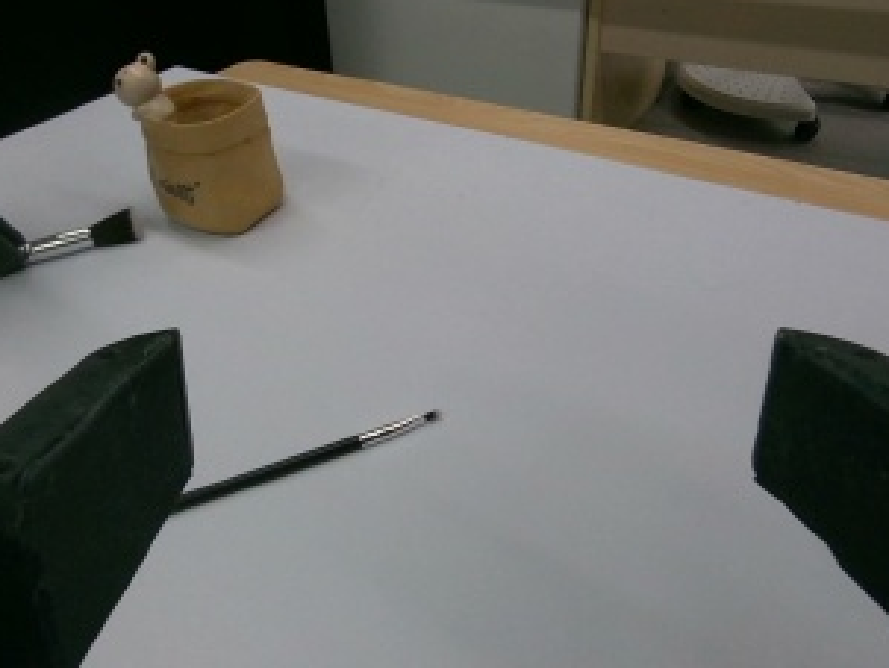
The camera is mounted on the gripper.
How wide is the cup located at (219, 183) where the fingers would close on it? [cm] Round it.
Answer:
Looks like 7cm.
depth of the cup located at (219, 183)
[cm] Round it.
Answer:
38cm.
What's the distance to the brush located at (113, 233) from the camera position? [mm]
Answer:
Its depth is about 408mm.
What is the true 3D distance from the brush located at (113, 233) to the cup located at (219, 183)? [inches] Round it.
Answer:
approx 3in
